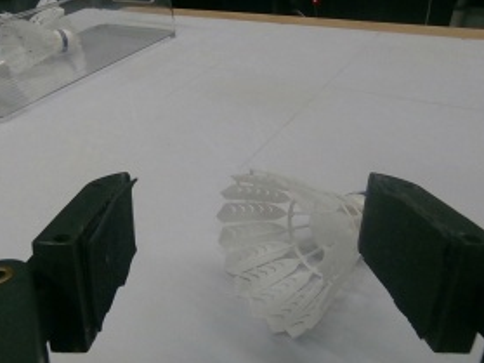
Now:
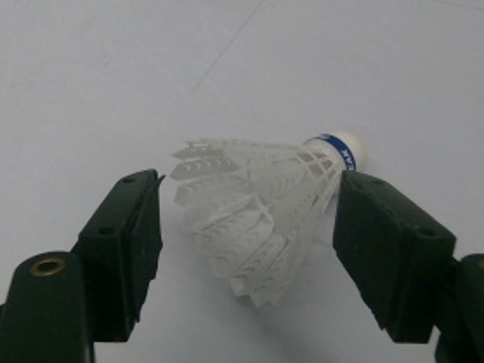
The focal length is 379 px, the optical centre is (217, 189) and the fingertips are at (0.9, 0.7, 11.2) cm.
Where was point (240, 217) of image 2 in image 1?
[279, 263]
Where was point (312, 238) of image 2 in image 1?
[350, 287]
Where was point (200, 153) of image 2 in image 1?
[245, 195]
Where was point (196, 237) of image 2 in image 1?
[236, 278]
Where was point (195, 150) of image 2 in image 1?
[241, 189]
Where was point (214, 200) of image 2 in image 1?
[255, 245]
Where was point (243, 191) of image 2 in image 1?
[283, 239]
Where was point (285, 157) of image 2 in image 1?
[331, 204]
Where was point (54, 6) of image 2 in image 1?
[133, 106]
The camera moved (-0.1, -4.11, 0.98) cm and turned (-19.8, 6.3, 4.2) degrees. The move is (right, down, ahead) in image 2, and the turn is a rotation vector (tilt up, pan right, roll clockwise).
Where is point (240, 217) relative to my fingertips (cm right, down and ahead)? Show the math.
Same point in image 1: (279, 263)
Lens distortion: small
Corrected for the turn = (279, 263) rotated by (19.8, -6.3, -4.2) degrees = (237, 127)
Shift in y = 127 − 217 = -90 px
Pixels from centre = 127 − 189 = -62 px
Depth = (focal length × move down − pixels from centre × move ahead) / shift = (379 × (-4.11) − (-62) × 0.98) / (-90) = (-1557.69 − (-60.76)) / (-90) = -1496.93 / (-90) = 16.6 cm
Right of the camera = (x − centre x) × depth / focal length = (240 − 217) × 16.6 / 379 = 1.0 cm
Down from the camera = (y − centre y) × depth / focal length = (217 − 189) × 16.6 / 379 = 1.2 cm
Offset = (right, down, depth) − fingertips = (1.0, 1.2, 16.6) − (0.9, 0.7, 11.2) = (0.1, 0.5, 5.4) cm
Would closing now pinch that exact spot? no
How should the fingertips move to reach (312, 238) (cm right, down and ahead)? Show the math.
Same point in image 1: (350, 287)
Lens distortion: small
Corrected for the turn = (350, 287) rotated by (19.8, -6.3, -4.2) degrees = (304, 145)
Shift in y = 145 − 238 = -93 px
Pixels from centre = 145 − 189 = -44 px
Depth = (focal length × move down − pixels from centre × move ahead) / shift = (379 × (-4.11) − (-44) × 0.98) / (-93) = (-1557.69 − (-43.12)) / (-93) = -1514.57 / (-93) = 16.3 cm
Right of the camera = (x − centre x) × depth / focal length = (312 − 217) × 16.3 / 379 = 4.1 cm
Down from the camera = (y − centre y) × depth / focal length = (238 − 189) × 16.3 / 379 = 2.1 cm
Offset = (right, down, depth) − fingertips = (4.1, 2.1, 16.3) − (0.9, 0.7, 11.2) = (3.2, 1.4, 5.1) cm
Would closing now pinch that exact spot? no
